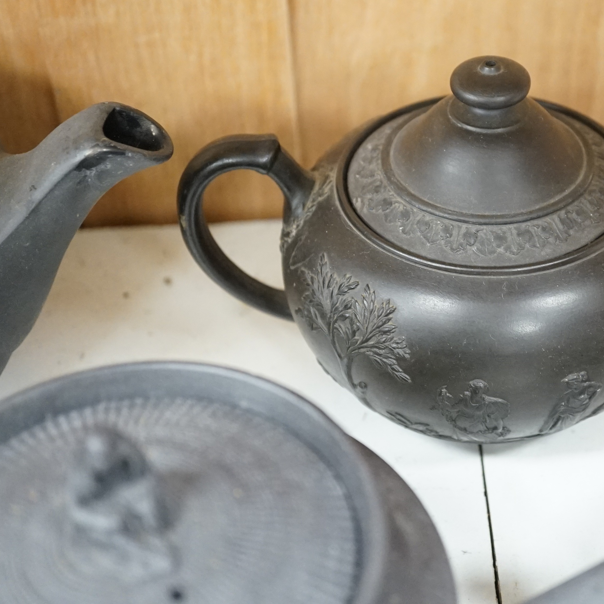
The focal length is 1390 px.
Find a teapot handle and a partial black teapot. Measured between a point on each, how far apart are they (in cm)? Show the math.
Teapot handle: pixel (197, 225), depth: about 48.5 cm
Partial black teapot: pixel (488, 252), depth: about 42.9 cm
Offset in the image plane: about 9.9 cm
Depth offset = 48.5 - 42.9 = 5.6 cm
Total distance = sqrt(offset in the image plane^2 + depth offset^2) = sqrt(9.9^2 + 5.6^2) = 11.4 cm
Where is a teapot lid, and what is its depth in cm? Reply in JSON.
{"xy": [487, 175], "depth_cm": 43.6}
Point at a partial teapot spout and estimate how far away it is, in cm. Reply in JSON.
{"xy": [42, 206], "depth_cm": 43.3}
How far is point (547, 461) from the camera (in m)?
0.487
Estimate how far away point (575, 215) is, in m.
0.439
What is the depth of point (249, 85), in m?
0.552
